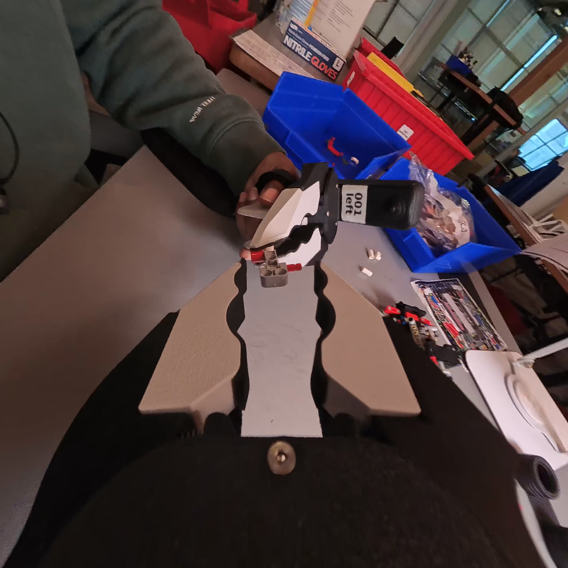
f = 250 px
direct distance the partly built lego car at (414, 319)–the booklet at (458, 313) - 19.9cm.
which farther the red bin at (411, 111) or the partly built lego car at (414, 319) - The red bin.
the point at (563, 34)–the red bin at (411, 111) distance - 684.1cm.
depth of the assembly at (273, 272) - 14.0cm.
direct distance the assembly at (273, 272)–the point at (379, 198) - 16.4cm.
distance from camera to the booklet at (458, 313) - 46.3cm.
